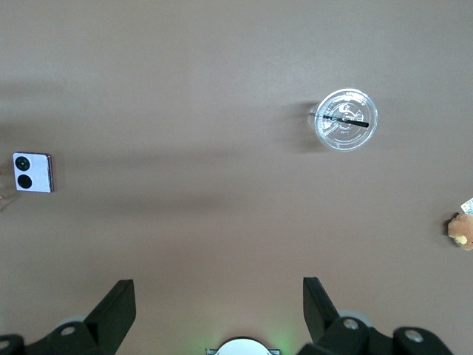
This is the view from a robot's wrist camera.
What's the phone's width, in cm?
approximately 8.0 cm
What distance is the phone from the camera at, in cm?
approximately 60.7 cm
